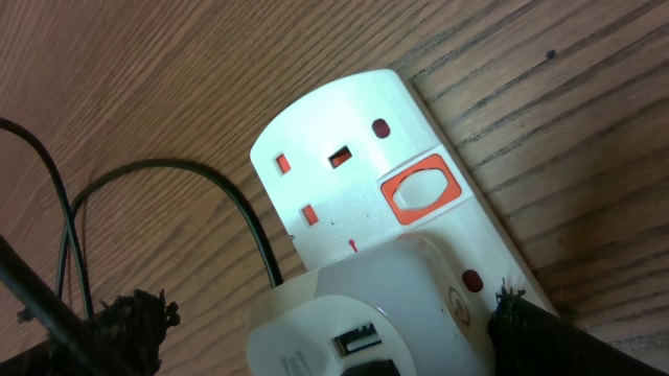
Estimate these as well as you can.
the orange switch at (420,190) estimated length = 22 millimetres
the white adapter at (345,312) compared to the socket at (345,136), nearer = the white adapter
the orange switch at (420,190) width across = 15 millimetres
